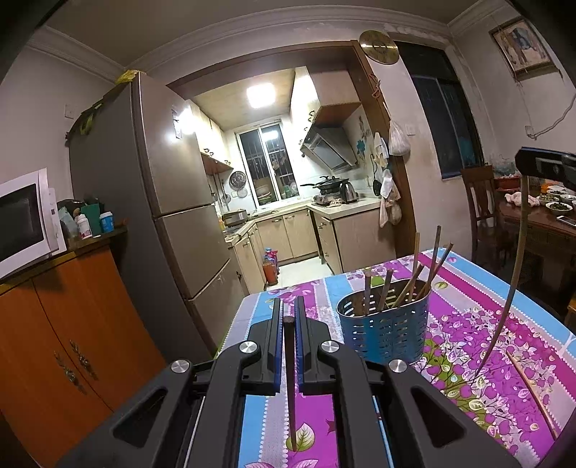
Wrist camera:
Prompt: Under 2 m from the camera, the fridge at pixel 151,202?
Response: Yes.

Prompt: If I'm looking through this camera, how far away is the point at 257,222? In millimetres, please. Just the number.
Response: 3179

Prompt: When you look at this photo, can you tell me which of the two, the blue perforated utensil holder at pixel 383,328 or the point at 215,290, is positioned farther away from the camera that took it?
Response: point at 215,290

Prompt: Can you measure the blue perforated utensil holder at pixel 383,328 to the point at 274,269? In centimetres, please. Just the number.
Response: 252.3

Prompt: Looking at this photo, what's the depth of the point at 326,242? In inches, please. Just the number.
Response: 88.9

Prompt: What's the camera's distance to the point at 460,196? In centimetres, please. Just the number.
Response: 141.8

